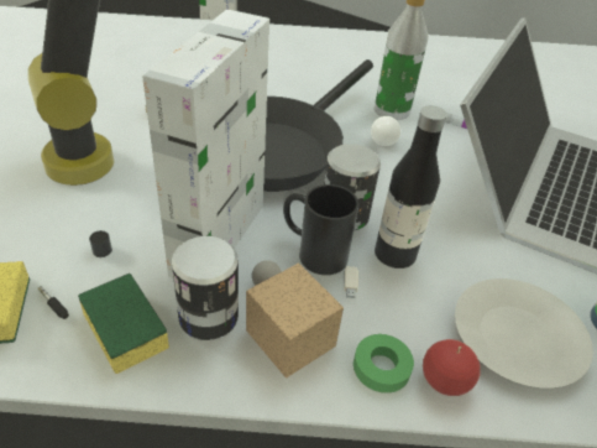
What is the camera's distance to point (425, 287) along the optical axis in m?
0.76

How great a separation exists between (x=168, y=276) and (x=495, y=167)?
48.5 cm

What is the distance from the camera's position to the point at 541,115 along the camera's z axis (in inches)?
39.78

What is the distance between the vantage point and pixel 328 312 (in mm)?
619

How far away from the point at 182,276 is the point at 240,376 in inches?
5.40

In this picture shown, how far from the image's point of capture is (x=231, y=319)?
2.180 feet

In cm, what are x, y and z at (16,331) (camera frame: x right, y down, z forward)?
(-33.5, 12.7, 65.3)

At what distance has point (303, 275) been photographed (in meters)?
0.66

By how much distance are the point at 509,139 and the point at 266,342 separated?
50.2 centimetres

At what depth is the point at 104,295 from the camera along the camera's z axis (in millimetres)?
662

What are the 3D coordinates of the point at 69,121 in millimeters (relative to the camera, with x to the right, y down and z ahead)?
(-329, -147, 791)

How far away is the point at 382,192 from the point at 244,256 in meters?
0.26

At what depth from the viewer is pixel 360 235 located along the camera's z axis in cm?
82.3

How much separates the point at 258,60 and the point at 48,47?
30.5 cm

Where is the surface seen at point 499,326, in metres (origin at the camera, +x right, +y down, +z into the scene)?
(0.253, 0.128, 0.715)

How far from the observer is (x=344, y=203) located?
751 millimetres

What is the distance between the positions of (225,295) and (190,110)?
0.21 metres

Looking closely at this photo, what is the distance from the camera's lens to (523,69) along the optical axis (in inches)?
37.18
